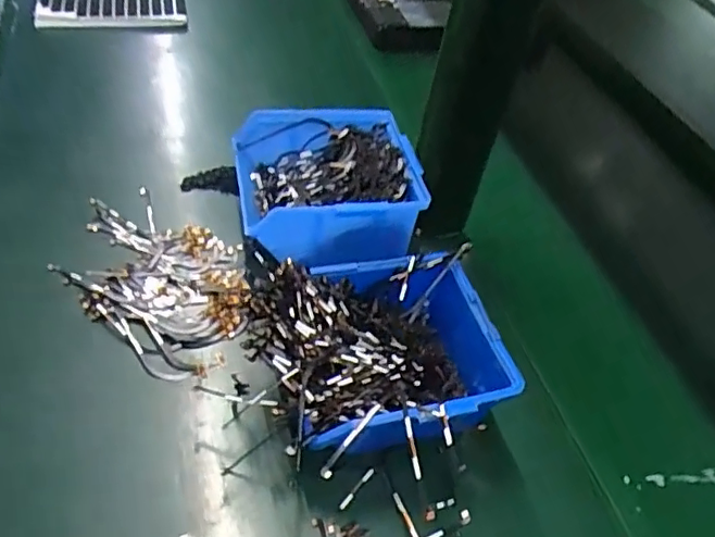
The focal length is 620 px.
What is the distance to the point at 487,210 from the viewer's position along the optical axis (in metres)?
0.497

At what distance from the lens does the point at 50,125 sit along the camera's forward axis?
74.7 centimetres

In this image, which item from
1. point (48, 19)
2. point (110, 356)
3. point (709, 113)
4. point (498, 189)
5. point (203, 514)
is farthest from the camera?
point (709, 113)

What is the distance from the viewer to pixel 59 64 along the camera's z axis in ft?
2.380

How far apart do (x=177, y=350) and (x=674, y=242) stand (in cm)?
56.5

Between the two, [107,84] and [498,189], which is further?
[107,84]

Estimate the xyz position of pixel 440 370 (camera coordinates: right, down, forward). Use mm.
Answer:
(51, 62, 382)

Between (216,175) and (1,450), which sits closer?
(1,450)

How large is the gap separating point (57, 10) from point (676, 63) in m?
1.264

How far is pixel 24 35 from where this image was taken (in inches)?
27.34

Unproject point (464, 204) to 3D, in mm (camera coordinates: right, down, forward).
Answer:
(84, -50, 491)

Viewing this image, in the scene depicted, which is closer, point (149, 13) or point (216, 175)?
point (216, 175)

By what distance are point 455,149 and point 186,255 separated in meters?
0.217

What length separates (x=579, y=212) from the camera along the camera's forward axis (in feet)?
2.264

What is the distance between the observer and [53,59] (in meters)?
0.725

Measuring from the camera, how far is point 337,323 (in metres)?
0.384

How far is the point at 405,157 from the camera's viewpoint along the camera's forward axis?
18.38 inches

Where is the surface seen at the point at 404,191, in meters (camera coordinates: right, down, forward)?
(0.035, -0.058, 0.468)

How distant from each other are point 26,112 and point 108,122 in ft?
0.478

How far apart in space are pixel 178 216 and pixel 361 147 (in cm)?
18.6

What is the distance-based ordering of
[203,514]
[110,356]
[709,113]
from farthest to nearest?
[709,113] → [110,356] → [203,514]

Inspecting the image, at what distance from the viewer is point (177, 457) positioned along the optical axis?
0.355 meters

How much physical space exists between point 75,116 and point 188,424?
20.56 inches
